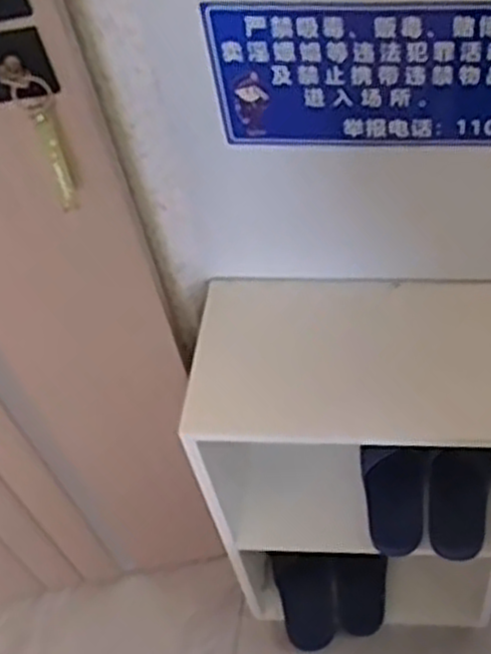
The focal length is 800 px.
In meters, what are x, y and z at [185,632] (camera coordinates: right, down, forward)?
(-0.110, 0.553, 1.414)

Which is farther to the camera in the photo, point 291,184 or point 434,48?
point 291,184

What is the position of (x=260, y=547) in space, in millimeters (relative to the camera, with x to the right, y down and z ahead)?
(21, 318, 1132)

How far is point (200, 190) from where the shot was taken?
0.971 metres

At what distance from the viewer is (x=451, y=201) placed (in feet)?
3.021

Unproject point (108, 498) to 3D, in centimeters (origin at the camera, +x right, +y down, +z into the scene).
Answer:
(-21.0, 27.0, 126.9)

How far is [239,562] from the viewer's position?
1.165 meters

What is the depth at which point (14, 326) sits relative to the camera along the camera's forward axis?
38.07 inches

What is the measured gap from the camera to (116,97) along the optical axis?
89.2cm

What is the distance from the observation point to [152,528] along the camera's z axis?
1.352 metres

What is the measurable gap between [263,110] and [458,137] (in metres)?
0.201

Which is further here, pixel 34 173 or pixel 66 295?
pixel 66 295

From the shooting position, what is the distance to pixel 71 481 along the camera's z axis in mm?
1214

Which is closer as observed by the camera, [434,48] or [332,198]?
[434,48]

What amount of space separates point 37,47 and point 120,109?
0.189 metres

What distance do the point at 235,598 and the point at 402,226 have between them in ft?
2.564

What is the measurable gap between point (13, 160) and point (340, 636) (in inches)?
35.10

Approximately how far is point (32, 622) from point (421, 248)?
100.0 centimetres

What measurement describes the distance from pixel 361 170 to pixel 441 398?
372 mm

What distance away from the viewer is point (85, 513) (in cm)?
127.7

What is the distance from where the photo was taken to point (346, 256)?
102.9cm
